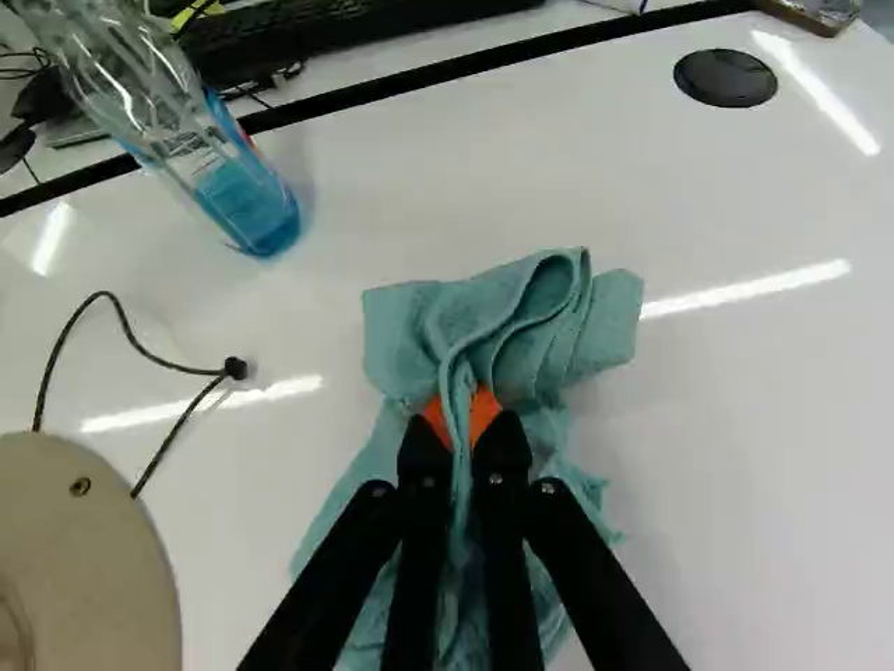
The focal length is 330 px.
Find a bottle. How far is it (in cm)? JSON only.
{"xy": [129, 76], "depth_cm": 16.6}
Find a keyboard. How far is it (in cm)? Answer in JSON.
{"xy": [240, 45], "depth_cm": 36.2}
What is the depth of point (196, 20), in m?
0.40
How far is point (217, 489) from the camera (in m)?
0.21
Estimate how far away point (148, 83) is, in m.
0.17
